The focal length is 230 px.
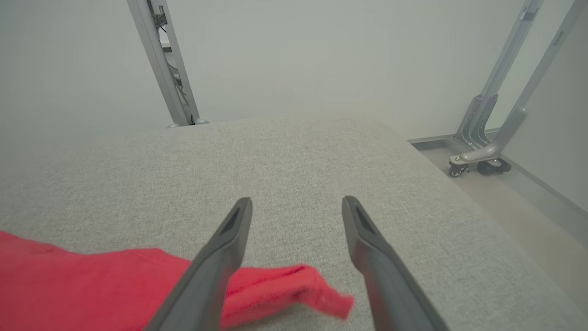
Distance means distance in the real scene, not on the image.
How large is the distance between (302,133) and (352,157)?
8.4cm

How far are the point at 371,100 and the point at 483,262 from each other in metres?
0.613

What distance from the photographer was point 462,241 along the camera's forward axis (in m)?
0.188

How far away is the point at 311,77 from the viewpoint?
0.609 m

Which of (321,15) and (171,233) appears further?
(321,15)

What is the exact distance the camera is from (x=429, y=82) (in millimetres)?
688

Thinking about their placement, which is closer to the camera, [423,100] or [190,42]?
[190,42]

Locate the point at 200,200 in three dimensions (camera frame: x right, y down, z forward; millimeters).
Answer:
(-86, 15, 209)

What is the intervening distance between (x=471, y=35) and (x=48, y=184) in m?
0.957

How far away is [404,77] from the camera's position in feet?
2.176

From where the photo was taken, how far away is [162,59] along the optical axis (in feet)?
1.682

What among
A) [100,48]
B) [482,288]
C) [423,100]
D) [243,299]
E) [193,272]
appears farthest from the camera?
[423,100]

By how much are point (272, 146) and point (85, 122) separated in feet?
1.854

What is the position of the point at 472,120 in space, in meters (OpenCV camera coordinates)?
(0.648, -0.229, 0.803)

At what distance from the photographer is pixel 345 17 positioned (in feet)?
1.747

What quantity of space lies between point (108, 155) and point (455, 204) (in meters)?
0.398

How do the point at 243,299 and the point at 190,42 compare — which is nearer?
the point at 243,299

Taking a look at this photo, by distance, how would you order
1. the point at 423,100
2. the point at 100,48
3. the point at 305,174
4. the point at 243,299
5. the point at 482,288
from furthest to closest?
1. the point at 423,100
2. the point at 100,48
3. the point at 305,174
4. the point at 482,288
5. the point at 243,299

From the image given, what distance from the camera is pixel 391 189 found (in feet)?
0.759

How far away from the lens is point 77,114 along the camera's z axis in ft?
1.741

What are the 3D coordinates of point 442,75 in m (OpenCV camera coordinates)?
(0.456, -0.334, 0.682)

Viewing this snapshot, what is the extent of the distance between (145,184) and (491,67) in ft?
3.244

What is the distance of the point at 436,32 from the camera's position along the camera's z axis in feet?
1.957
